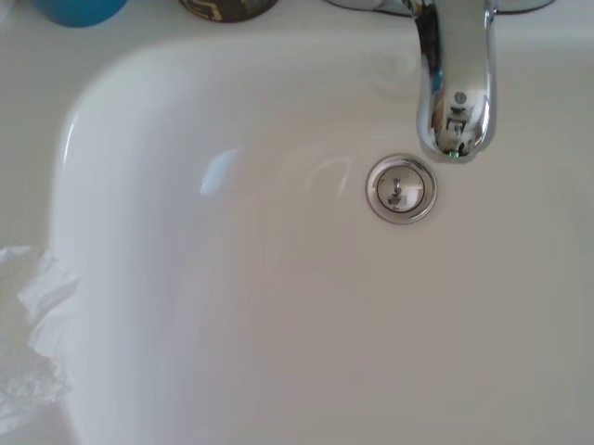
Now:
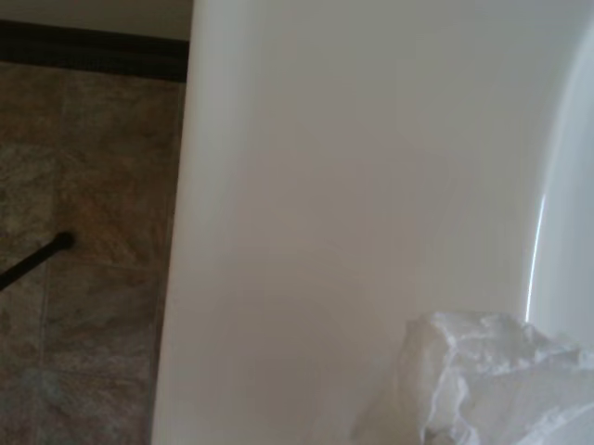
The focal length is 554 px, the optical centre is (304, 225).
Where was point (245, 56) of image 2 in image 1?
out of view
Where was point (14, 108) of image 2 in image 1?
out of view
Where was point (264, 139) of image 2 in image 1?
out of view
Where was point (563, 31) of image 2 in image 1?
[58, 121]
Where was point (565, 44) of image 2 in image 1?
[60, 127]
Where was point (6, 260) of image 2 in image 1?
out of view
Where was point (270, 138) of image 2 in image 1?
out of view
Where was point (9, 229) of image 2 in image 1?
out of view
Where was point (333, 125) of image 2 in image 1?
out of view
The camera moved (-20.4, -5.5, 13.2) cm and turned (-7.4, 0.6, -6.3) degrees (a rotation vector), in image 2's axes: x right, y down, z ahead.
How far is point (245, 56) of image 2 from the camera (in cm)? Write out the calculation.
Match in image 1: out of view, so can't triangulate
Depth ≈ 16.4 cm
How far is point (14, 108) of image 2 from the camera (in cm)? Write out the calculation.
Match in image 1: out of view, so can't triangulate
Depth ≈ 98.8 cm
